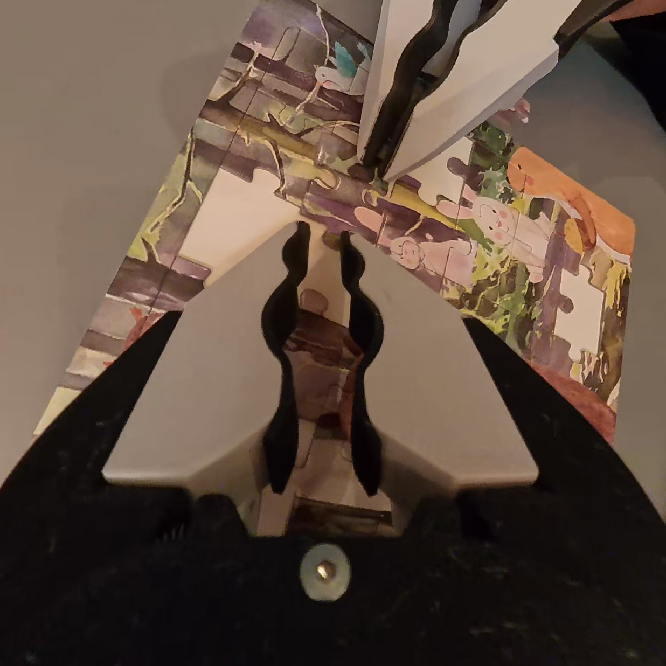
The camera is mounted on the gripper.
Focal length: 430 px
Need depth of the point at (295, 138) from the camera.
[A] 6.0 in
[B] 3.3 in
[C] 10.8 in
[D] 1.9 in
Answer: A
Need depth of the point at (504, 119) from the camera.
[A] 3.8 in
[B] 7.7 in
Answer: B
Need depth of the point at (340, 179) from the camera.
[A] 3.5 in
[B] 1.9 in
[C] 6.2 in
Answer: C
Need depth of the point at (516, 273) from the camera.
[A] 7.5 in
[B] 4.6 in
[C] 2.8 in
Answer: A
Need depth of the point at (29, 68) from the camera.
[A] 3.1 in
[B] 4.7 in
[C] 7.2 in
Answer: B
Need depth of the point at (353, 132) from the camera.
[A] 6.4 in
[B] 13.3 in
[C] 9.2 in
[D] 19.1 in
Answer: A
